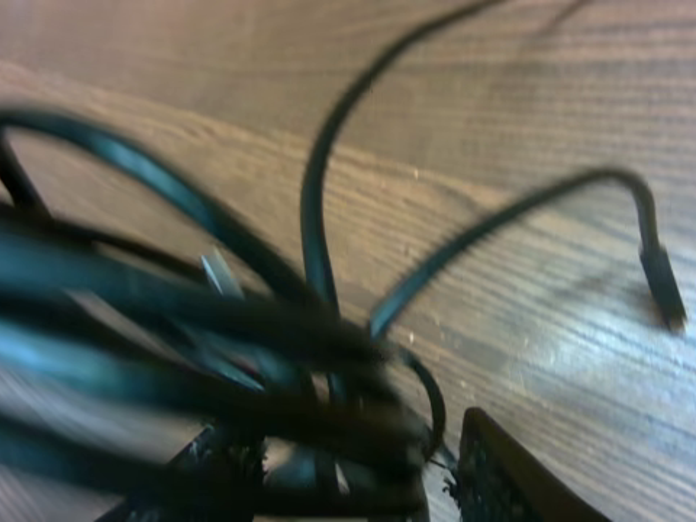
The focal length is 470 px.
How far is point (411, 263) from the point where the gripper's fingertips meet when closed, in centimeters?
15.3

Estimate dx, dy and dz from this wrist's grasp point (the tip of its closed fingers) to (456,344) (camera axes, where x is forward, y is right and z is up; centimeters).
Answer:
(12.4, 4.7, -0.5)

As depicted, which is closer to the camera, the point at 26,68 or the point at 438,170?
the point at 438,170

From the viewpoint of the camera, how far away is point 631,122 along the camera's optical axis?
0.21 m

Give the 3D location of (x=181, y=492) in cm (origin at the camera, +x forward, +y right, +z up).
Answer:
(6.2, -2.2, -3.0)

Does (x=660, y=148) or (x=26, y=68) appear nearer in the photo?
(x=660, y=148)

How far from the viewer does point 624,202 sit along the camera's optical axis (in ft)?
0.67

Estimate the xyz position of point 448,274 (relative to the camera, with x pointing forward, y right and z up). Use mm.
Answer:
(230, 50, -7)

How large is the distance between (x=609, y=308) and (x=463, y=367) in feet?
0.22

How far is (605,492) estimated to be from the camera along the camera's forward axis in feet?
0.58

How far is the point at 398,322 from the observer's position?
0.24 meters

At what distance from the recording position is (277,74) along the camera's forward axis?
32.8 centimetres

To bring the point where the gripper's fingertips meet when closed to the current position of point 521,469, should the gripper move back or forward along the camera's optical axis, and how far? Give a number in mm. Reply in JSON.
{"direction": "back", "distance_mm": 28}

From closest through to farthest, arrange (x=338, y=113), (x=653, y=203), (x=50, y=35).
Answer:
(x=653, y=203) → (x=338, y=113) → (x=50, y=35)

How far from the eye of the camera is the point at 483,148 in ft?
0.79

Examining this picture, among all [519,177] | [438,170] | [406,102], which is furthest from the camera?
[406,102]

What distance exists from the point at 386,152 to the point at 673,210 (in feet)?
0.47

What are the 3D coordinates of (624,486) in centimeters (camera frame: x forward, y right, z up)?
(17.5, 10.6, -8.6)

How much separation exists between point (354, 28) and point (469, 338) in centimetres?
21.6

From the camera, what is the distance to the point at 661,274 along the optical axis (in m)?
0.19

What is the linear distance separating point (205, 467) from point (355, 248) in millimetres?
194

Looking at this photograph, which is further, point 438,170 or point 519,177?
point 438,170

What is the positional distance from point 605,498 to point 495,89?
7.80 inches

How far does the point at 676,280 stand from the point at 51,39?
23.42 inches

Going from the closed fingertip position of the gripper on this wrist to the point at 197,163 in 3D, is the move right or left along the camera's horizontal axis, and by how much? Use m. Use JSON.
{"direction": "left", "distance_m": 0.109}

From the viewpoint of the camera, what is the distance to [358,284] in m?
0.25

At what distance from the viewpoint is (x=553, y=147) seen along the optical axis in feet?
0.74
